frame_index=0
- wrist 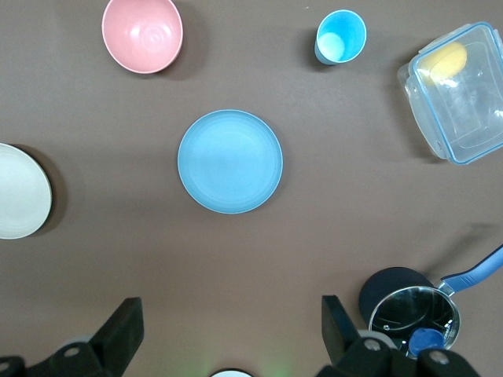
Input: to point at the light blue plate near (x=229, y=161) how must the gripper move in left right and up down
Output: Go 1.2 inches to the left and 2.5 inches up.
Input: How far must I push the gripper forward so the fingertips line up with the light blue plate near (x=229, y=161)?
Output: 17.4 inches more.
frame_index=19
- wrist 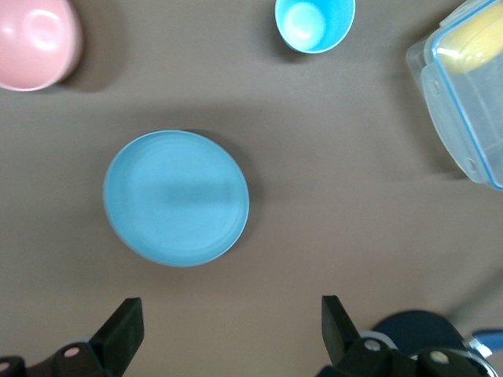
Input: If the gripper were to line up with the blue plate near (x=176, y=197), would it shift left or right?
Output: From what I can see, left.
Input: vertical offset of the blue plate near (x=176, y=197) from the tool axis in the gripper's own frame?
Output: Move 0.6 inches up.
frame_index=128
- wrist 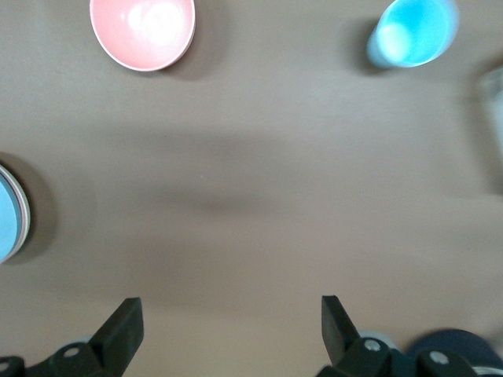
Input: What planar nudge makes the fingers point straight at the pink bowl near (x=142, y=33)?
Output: Translate 5.6 inches to the left and 9.8 inches up.
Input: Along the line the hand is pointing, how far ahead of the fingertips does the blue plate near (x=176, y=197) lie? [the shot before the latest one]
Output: Estimated 11.0 inches.
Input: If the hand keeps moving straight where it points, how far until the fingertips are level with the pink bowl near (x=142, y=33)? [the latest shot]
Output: Around 11.5 inches to go.
